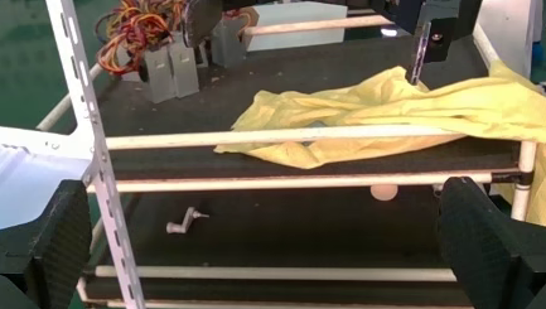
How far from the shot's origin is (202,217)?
1.584 meters

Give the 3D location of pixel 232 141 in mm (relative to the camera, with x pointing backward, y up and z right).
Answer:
(-1153, 26, -87)

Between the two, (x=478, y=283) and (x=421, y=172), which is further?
(x=421, y=172)

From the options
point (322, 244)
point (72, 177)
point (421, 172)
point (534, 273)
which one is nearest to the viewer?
point (534, 273)

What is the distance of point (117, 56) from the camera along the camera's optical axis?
1.460 metres

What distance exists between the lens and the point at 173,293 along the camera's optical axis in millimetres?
1448

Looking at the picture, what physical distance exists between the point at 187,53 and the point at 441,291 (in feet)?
2.964

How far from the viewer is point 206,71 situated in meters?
1.549

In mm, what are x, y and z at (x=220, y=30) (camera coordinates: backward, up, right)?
(-1560, 350, -153)

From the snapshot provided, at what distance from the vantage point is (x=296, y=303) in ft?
4.596

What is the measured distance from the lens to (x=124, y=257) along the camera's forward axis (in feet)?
2.402

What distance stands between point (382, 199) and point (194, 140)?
0.715 meters

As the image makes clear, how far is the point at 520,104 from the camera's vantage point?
1.170 meters

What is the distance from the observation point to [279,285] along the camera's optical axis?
1.452 meters

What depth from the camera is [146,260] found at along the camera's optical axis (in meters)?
1.441

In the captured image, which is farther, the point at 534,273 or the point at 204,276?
the point at 204,276

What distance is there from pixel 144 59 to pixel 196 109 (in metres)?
0.189

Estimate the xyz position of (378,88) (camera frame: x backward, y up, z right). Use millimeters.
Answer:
(-1251, 146, 233)

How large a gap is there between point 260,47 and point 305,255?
66.6 centimetres

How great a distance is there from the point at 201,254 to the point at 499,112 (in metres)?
0.805

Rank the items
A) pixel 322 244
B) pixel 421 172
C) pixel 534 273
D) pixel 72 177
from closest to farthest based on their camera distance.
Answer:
1. pixel 534 273
2. pixel 72 177
3. pixel 421 172
4. pixel 322 244

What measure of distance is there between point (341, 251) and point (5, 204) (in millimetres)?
1043
